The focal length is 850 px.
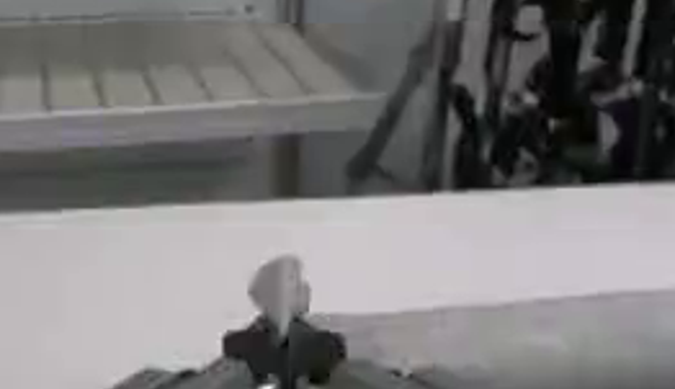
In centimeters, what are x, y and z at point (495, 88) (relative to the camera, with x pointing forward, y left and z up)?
(111.9, -19.9, 13.7)

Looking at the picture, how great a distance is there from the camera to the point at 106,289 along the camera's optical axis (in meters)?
0.455

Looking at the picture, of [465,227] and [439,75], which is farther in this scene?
[439,75]

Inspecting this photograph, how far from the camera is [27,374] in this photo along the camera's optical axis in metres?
0.382

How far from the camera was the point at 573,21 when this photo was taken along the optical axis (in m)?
1.039

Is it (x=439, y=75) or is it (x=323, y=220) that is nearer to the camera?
(x=323, y=220)

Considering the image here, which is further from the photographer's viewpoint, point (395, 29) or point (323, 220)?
point (395, 29)

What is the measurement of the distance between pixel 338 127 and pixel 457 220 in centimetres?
40.5

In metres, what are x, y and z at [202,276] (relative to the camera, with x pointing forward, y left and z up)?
(0.479, 0.077, -0.046)

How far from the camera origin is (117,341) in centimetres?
41.5

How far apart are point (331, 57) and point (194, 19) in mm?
241

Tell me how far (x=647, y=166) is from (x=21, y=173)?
880 mm

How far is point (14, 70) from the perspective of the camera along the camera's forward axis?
3.179 ft

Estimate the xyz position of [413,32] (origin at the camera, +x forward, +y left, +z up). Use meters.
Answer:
(0.896, -0.077, 0.170)

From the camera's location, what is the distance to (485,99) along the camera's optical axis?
1.135 meters

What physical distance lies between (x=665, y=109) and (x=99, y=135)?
875mm

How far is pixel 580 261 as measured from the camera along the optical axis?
1.764 feet

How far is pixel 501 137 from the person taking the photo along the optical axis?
3.725ft

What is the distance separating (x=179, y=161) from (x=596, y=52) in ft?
1.997

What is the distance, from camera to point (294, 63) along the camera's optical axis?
1.085m

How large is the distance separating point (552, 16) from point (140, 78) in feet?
1.638
